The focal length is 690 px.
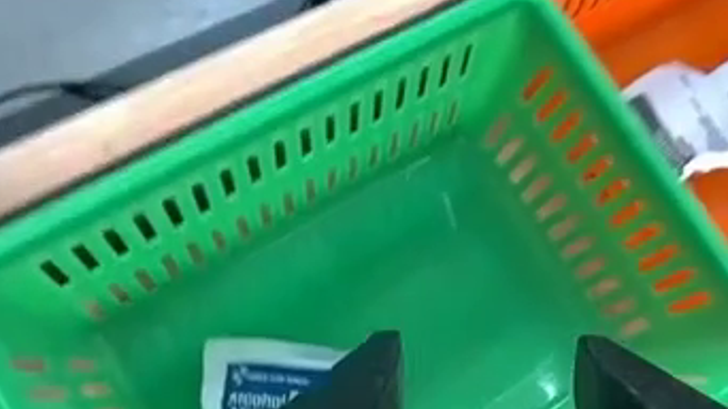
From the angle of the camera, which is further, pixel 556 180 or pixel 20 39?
pixel 20 39

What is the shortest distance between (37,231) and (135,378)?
0.058 meters

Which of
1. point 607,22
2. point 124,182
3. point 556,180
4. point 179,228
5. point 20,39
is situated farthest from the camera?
point 20,39

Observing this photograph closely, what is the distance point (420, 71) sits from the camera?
0.175 m

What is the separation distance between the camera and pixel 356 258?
0.665 feet

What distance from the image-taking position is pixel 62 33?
1163 mm

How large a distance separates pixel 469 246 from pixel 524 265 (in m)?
0.018

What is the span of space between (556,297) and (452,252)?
1.37 inches

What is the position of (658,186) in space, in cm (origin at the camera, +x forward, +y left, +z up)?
(16.0, -7.1, 0.4)

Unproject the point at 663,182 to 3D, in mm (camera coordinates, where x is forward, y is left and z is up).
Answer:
(159, -71, 5)

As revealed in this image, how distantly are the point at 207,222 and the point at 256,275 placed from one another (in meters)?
0.028

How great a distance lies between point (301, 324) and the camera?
0.195 m

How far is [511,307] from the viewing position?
0.665 feet

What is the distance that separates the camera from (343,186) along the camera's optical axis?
0.203 meters

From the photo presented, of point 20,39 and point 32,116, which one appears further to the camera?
point 20,39

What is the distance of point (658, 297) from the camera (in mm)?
175

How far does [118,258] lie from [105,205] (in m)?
0.023

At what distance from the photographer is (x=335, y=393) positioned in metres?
0.082

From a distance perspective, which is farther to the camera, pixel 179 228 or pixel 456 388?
pixel 456 388

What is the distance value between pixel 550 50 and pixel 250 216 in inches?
3.49

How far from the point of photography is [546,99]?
182 mm

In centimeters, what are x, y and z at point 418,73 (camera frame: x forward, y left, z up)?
(17.5, -1.4, 3.3)

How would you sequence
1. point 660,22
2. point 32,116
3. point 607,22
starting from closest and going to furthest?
point 607,22 < point 660,22 < point 32,116
